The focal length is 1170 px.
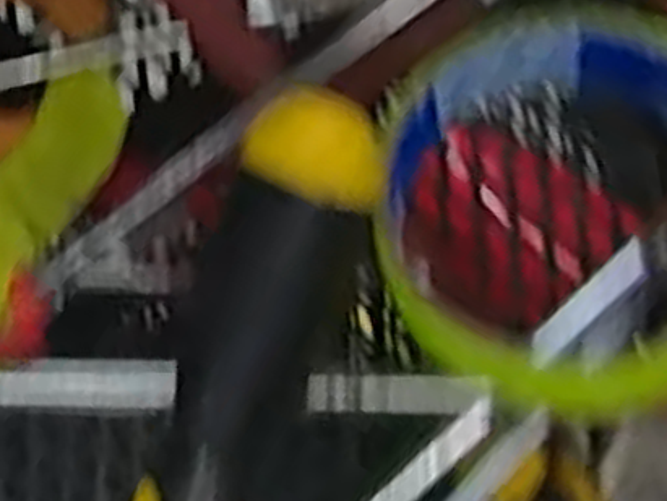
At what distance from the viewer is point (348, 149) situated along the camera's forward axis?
0.231 meters

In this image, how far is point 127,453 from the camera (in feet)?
0.990

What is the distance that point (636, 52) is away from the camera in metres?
0.258

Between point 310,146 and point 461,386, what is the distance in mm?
67

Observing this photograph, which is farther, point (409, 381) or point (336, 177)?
point (409, 381)

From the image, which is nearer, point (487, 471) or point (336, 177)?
point (336, 177)

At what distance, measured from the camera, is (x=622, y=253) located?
0.882ft

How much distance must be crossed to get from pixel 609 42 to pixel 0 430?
0.178 m

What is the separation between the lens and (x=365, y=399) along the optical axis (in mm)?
260

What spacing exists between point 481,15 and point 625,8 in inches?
1.22

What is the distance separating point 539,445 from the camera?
278 millimetres

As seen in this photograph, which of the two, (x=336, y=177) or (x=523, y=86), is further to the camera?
(x=523, y=86)

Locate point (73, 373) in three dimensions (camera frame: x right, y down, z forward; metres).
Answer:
(-0.058, 0.028, 0.261)

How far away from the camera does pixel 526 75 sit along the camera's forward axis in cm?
27.1

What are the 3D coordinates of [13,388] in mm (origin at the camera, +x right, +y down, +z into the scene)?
(-71, 31, 258)

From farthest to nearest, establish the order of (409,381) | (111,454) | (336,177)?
(111,454), (409,381), (336,177)

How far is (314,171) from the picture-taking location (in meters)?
0.227

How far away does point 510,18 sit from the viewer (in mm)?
261

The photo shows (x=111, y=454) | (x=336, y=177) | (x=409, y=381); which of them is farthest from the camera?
(x=111, y=454)

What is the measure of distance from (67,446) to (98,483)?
0.041 feet

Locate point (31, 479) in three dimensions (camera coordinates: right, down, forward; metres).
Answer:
(-0.078, 0.059, 0.301)

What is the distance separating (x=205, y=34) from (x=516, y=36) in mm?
70

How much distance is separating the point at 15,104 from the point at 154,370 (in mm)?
87
